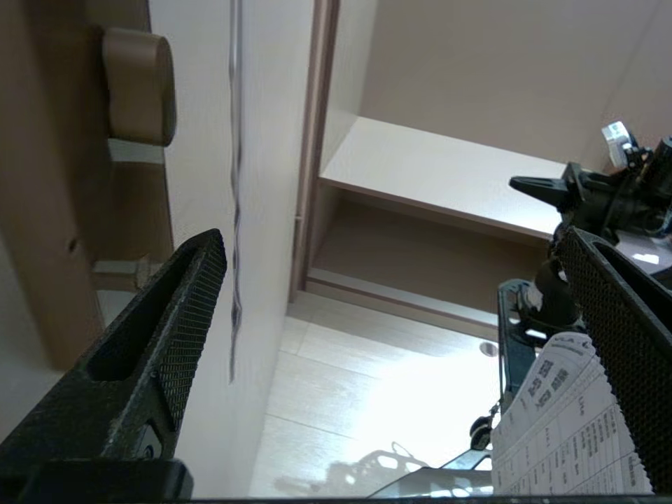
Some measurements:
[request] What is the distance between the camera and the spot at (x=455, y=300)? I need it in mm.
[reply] Approximately 1450 millimeters.
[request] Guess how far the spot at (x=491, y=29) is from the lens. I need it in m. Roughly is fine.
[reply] Approximately 1.21 meters.
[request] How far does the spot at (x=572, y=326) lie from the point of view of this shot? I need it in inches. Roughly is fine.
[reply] Approximately 24 inches.
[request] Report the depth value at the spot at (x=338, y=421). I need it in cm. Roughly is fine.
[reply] Approximately 110 centimeters.
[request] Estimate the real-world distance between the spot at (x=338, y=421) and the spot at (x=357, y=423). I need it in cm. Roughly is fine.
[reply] Approximately 5 centimeters.
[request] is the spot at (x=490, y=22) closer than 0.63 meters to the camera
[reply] No.
